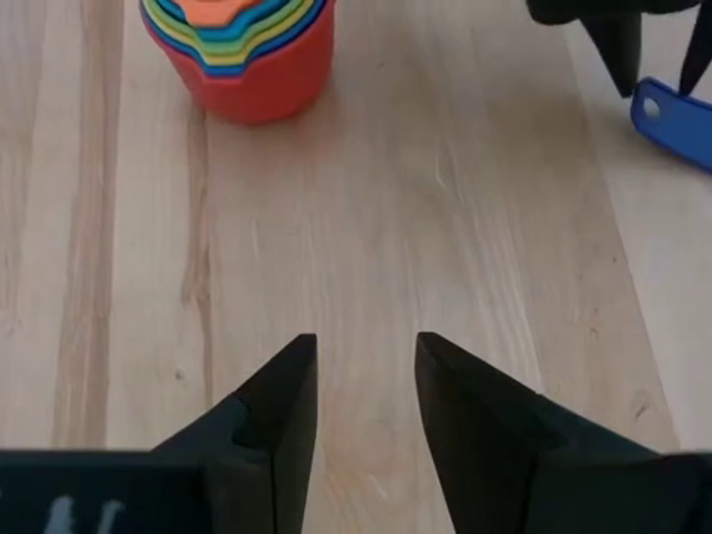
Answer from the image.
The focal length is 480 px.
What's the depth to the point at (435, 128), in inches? The depth is 9.3 inches.
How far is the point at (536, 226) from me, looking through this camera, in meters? Looks like 0.222 meters.
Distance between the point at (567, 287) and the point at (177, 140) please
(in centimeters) About 19.7 centimeters apart.
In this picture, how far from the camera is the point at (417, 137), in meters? It's 0.235 meters away.
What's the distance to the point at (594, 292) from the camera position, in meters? Its depth is about 0.213 meters.
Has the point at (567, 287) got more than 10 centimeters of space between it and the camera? Yes.
